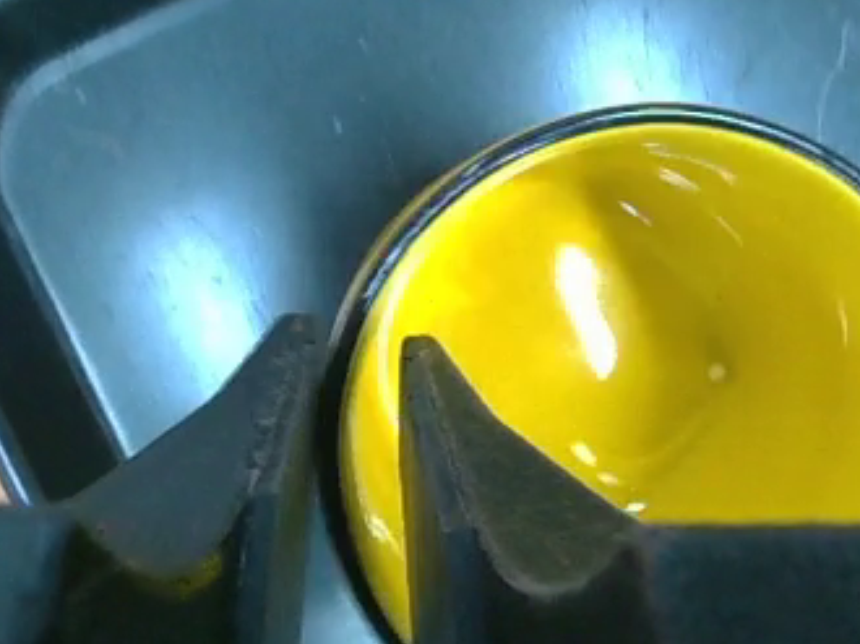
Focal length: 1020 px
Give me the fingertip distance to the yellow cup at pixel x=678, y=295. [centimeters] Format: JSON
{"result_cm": 6.8}
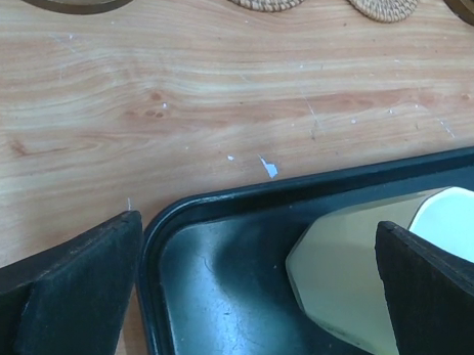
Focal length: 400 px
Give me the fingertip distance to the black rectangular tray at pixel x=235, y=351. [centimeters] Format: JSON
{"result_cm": 12.1}
